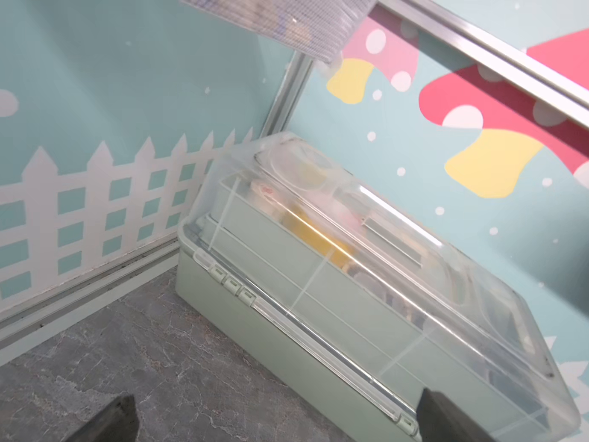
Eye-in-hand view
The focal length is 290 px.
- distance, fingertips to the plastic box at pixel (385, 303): 18.9 cm
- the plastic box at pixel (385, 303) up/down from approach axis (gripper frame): 6.9 cm down
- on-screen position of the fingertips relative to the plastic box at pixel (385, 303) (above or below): below
